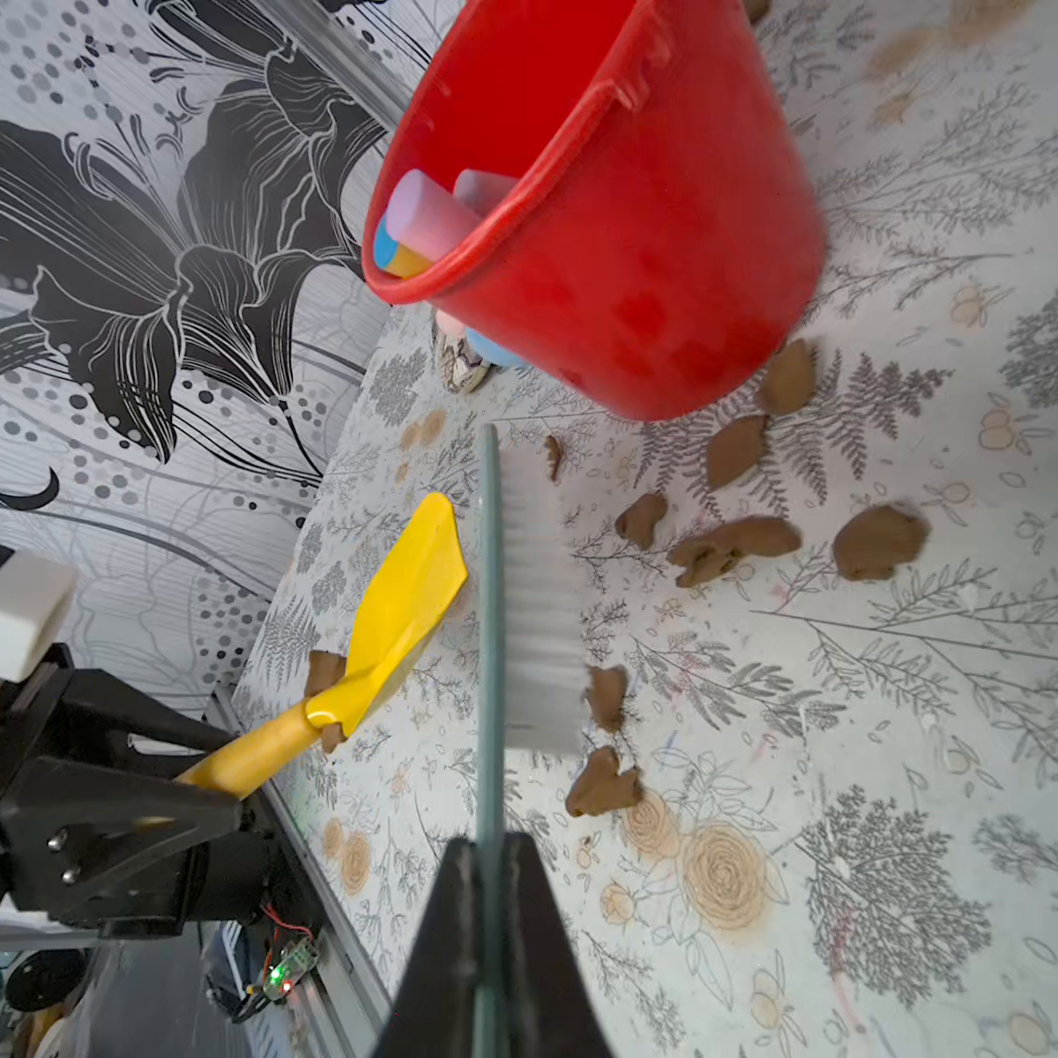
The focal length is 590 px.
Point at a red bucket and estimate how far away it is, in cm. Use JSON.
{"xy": [641, 266], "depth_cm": 25.6}
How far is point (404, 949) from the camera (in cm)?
37.9
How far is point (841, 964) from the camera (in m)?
0.216
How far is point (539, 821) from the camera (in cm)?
33.7
